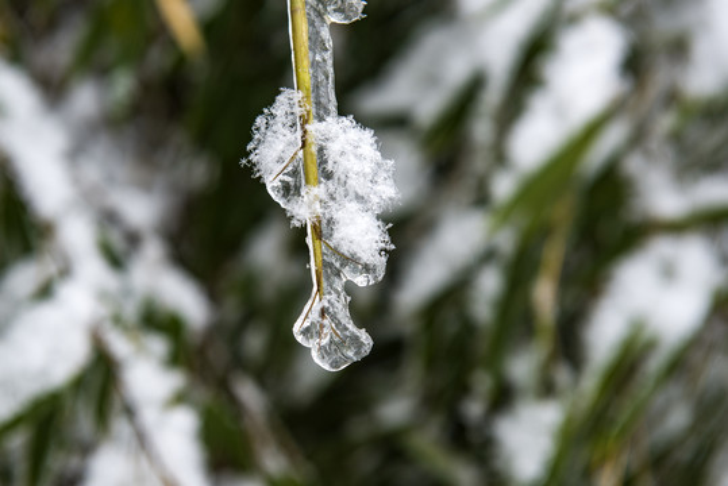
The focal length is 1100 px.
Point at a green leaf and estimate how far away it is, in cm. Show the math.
Position in the image: (550, 177)
Opposite edges: (496, 230), (615, 107)
Size in pixels = √((615 − 496)² + (230 − 107)²) = 171 px
Real size ≈ 4.5 cm
Distance = focal length × real size / size in pixels = 1100 × 4.5 / 171 = 28.9 cm
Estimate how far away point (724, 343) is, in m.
0.36
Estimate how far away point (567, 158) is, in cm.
29.0
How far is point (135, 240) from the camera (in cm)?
36.0
